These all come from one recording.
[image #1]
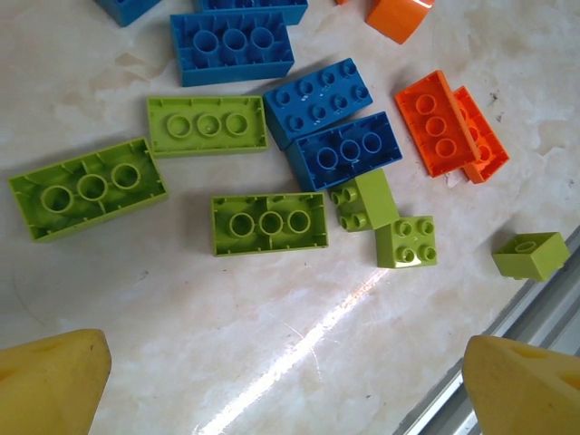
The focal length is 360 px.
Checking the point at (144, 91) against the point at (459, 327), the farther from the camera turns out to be the point at (459, 327).
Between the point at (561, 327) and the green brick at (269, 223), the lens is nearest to the green brick at (269, 223).
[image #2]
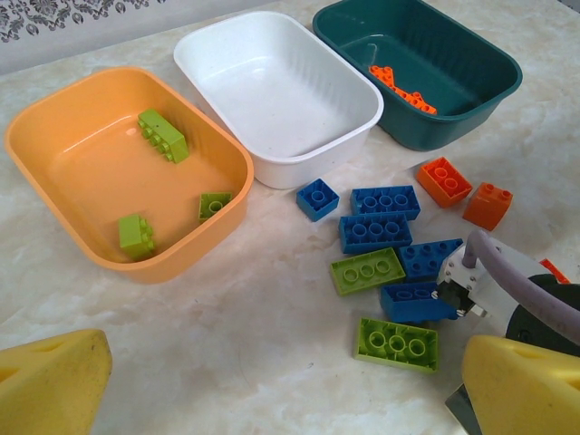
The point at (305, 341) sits 307 mm from the camera.
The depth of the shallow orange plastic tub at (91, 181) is 390 mm.
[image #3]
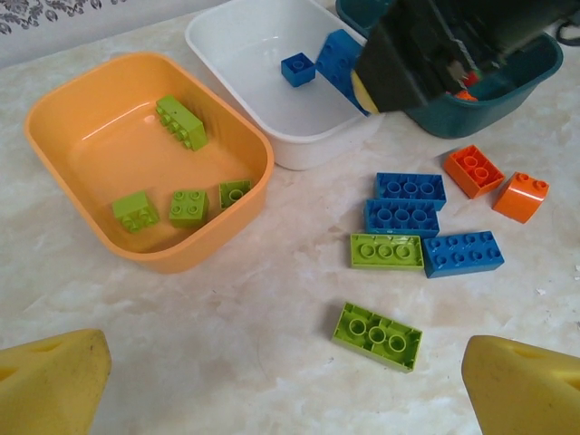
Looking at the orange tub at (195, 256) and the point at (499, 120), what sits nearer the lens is the orange tub at (195, 256).
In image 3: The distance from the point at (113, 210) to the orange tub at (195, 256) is 91 mm.
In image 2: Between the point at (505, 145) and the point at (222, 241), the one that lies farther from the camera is the point at (505, 145).
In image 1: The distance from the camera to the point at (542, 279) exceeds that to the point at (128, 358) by 48 mm.
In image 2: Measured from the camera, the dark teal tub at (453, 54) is 464 mm away.
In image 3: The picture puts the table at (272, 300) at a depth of 315 mm.
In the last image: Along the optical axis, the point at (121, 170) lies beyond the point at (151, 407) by 110 mm.
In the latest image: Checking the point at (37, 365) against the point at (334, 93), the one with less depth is the point at (37, 365).
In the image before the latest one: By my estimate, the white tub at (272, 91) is 471 mm from the camera.
